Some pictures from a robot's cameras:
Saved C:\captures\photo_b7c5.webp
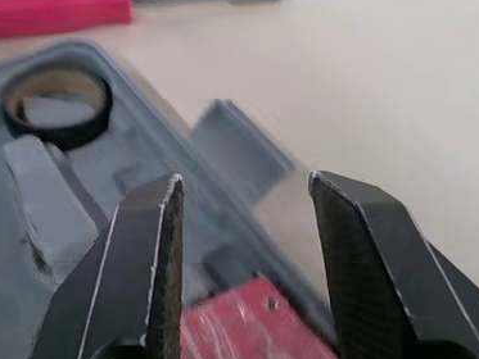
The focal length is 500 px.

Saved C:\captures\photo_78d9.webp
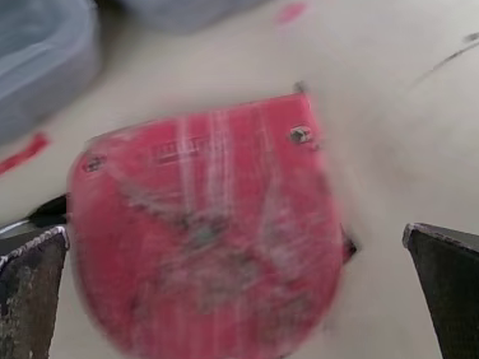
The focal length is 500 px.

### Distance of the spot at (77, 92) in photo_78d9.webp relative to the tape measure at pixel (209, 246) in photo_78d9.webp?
Straight-line distance, the tape measure at pixel (209, 246) in photo_78d9.webp to the spot at (77, 92) in photo_78d9.webp: 5.6 cm.

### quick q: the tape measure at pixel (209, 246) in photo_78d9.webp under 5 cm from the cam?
No.

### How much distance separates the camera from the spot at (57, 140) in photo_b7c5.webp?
The estimated depth of the spot at (57, 140) in photo_b7c5.webp from the camera is 18.4 cm.

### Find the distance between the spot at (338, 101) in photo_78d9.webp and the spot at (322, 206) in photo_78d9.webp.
The estimated distance from the spot at (322, 206) in photo_78d9.webp to the spot at (338, 101) in photo_78d9.webp is 3.8 cm.

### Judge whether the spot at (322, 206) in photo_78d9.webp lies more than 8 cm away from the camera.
Yes.

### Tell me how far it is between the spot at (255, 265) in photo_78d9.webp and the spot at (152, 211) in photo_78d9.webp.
The distance from the spot at (255, 265) in photo_78d9.webp to the spot at (152, 211) in photo_78d9.webp is 2.3 cm.

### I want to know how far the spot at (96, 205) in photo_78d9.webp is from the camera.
The depth of the spot at (96, 205) in photo_78d9.webp is 10.1 cm.

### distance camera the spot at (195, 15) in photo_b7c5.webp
The spot at (195, 15) in photo_b7c5.webp has a depth from the camera of 26.7 cm.

